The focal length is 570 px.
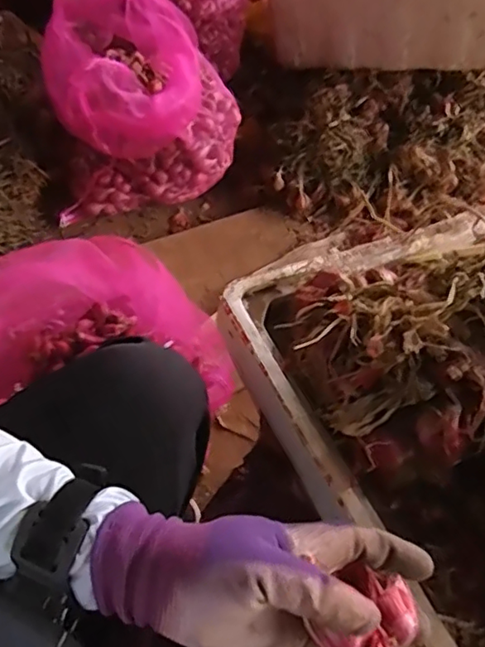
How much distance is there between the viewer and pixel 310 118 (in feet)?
4.11

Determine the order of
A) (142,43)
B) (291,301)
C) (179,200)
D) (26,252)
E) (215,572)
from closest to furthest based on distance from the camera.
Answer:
(215,572), (291,301), (26,252), (142,43), (179,200)

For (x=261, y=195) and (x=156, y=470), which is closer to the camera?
(x=156, y=470)

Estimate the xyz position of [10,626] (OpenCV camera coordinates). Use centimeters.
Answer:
(-12.7, 16.5, 30.4)

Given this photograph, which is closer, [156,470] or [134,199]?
[156,470]

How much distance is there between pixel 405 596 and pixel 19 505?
21.3cm

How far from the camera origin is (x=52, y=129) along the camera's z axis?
1148 mm

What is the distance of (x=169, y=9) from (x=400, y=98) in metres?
0.60

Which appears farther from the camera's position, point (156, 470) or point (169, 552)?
point (156, 470)

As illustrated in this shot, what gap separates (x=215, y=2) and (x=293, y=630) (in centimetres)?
120.9

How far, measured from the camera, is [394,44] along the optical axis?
4.259 ft

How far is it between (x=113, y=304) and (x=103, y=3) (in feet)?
2.06

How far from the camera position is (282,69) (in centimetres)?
143.4

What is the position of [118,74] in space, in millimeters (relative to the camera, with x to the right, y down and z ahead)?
(-232, -468, 1024)

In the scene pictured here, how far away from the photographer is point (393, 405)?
449mm

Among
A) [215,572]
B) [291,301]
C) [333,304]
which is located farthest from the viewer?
[291,301]

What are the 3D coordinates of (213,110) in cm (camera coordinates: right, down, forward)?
(-5.8, -41.2, 107.5)

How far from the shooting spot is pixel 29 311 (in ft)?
2.43

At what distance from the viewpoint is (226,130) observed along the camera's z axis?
3.633ft

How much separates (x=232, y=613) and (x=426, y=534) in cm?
22.1

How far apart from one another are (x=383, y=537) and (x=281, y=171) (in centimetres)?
93.6

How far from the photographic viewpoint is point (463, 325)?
0.45m

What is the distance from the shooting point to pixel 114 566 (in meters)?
0.30
